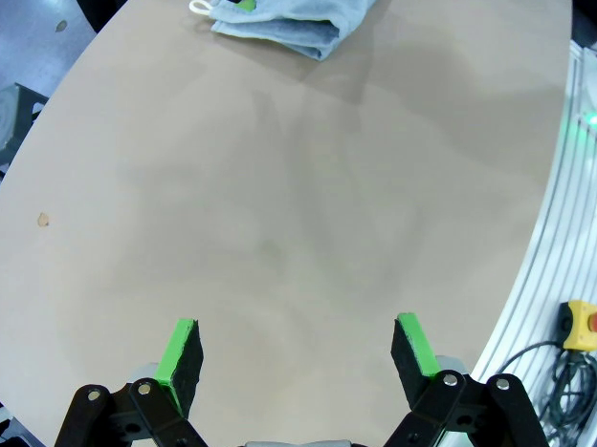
[request] How far back from the lens is the grey-blue towel at <291, 23>? Tell me briefly.
[reply] Depth: 353 millimetres.
[request] Can you measure the spot at <253, 269> to the spot at <232, 268>? Tell me briefly.
[reply] 20 millimetres or so.
[request] If you stretched a string from the tan tabletop at <281, 205> straight to the grey-blue towel at <291, 23>, how long would it be? Answer in a sentence.
[reply] That's roughly 213 millimetres.
